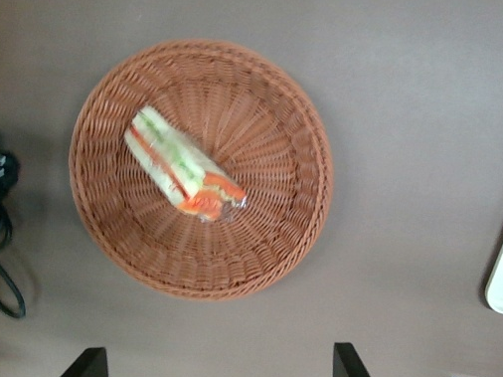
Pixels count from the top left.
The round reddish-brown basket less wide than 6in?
No.
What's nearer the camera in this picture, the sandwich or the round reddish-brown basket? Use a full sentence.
Looking at the sandwich and the round reddish-brown basket, what sits nearer the lens is the sandwich.
